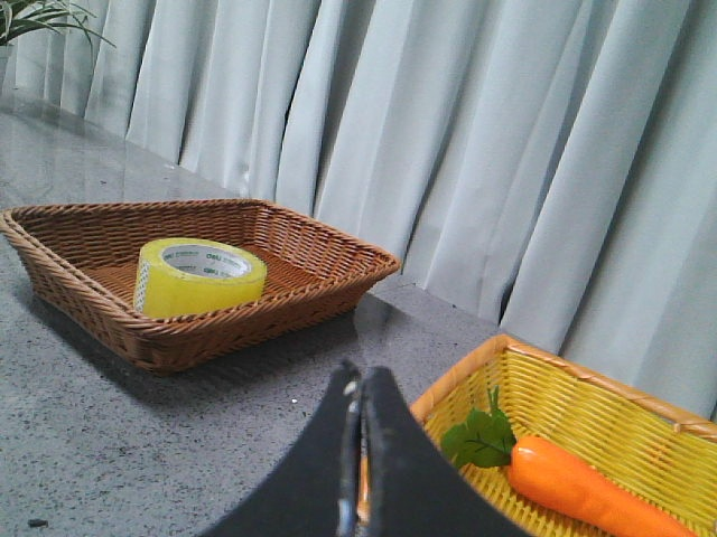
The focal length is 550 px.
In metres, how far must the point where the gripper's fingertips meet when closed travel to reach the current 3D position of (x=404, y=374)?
0.413

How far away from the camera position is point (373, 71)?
0.760 metres

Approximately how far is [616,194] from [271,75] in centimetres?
53.6

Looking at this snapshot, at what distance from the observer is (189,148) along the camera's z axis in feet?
3.455

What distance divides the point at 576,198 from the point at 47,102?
1.239 metres

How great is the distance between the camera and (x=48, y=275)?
42.5 centimetres

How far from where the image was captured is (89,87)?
120.8 cm

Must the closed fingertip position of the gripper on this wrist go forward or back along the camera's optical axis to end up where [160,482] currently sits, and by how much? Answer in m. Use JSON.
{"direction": "forward", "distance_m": 0.208}

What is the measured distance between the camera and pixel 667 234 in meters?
0.592

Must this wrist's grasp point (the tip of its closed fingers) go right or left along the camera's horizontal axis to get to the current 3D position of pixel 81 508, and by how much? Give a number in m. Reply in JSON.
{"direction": "left", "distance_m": 0.151}

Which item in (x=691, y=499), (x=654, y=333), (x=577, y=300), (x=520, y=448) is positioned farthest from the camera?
(x=577, y=300)

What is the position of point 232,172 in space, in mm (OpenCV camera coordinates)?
(-232, -149, 976)

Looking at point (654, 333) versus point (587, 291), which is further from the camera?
point (587, 291)

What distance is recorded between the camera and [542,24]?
610 mm

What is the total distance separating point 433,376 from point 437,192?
308 mm

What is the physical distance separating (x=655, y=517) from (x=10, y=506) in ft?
1.236

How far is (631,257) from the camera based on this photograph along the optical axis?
0.619 meters

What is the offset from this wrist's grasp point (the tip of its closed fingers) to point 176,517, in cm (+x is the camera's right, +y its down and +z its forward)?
(-10.4, 11.2, 18.8)

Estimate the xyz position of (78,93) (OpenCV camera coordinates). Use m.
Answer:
(-0.634, -0.366, 1.236)

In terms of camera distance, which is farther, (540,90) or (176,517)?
(540,90)

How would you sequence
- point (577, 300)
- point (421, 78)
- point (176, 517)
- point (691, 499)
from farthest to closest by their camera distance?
1. point (421, 78)
2. point (577, 300)
3. point (691, 499)
4. point (176, 517)

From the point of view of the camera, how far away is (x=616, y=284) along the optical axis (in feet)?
2.068

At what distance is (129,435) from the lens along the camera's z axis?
0.354 metres

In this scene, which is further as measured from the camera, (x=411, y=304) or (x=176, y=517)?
(x=411, y=304)

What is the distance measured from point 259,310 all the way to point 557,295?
38.7 centimetres

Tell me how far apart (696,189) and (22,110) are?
4.064 ft

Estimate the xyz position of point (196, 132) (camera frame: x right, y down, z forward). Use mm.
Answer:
(-313, -234, 1037)
